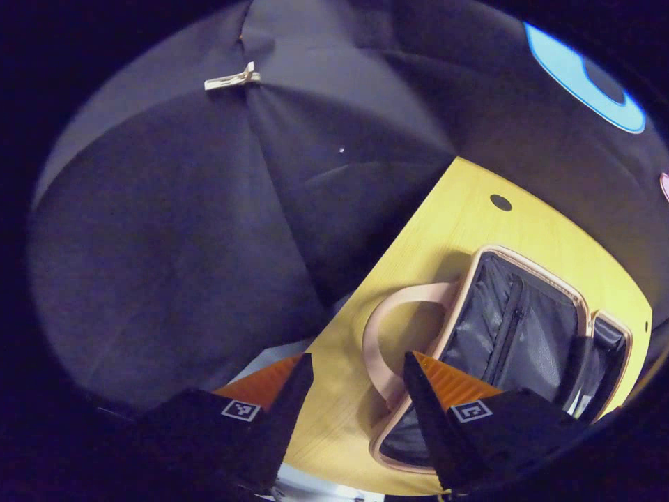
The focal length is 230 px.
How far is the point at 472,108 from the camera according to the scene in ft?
0.993

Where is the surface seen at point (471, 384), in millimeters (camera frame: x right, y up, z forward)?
(67, -78, 78)

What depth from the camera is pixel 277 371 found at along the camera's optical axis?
108mm

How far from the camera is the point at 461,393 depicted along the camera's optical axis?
0.072 m

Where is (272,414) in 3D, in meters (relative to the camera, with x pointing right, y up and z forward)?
(-0.028, -0.075, 0.065)

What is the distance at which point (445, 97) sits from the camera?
325 mm

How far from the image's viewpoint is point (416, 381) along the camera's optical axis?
100 mm

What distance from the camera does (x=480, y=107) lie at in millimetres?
287

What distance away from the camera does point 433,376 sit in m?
0.095

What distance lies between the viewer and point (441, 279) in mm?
310

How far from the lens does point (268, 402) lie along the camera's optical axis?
0.242 ft
